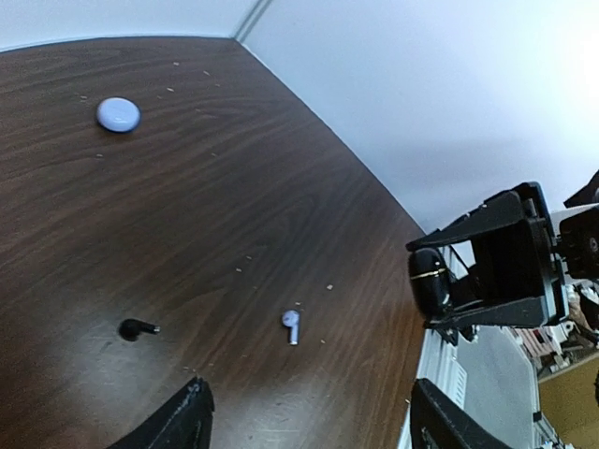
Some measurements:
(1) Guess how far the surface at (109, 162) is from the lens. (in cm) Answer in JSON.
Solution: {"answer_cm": 27.5}
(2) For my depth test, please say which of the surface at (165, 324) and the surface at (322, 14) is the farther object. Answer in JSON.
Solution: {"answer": "surface at (322, 14)"}
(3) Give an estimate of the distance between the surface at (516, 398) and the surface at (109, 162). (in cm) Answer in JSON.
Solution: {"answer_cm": 88.8}
